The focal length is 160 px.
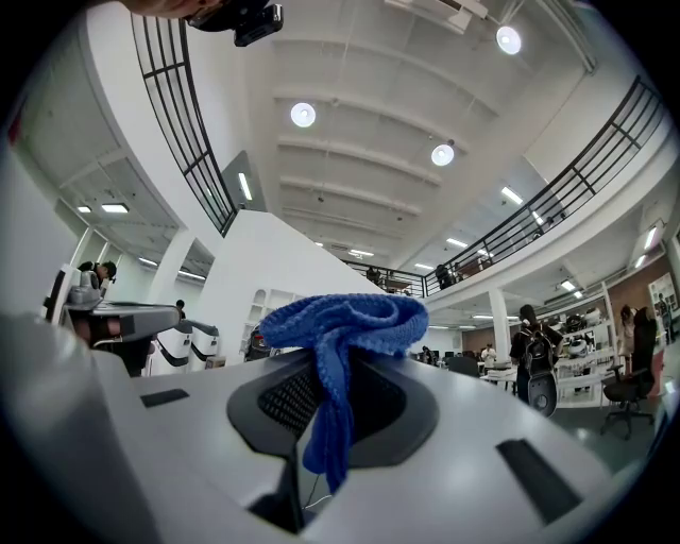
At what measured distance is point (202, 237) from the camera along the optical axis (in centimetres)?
233.3

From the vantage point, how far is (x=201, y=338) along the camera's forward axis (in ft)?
5.49

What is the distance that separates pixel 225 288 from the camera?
2.45 metres

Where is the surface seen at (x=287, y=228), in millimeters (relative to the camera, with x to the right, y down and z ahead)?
(-1133, -861, 3317)

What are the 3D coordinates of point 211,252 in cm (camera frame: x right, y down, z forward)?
(-250.9, -32.4, 265.8)

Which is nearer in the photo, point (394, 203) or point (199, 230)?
point (199, 230)

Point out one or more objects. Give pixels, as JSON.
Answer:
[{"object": "cloth", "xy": [342, 323]}]

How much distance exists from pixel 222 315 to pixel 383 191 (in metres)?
5.61

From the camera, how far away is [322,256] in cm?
317.8

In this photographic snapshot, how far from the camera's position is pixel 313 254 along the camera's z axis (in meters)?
3.15

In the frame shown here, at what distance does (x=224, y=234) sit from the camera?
3133 millimetres

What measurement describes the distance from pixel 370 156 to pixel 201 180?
162.40 inches

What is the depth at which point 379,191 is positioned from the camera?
514.2cm

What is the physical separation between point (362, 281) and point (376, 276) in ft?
6.51

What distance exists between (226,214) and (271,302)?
251.8 centimetres

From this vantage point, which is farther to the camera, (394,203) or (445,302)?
(394,203)

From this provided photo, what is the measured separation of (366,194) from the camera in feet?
17.06
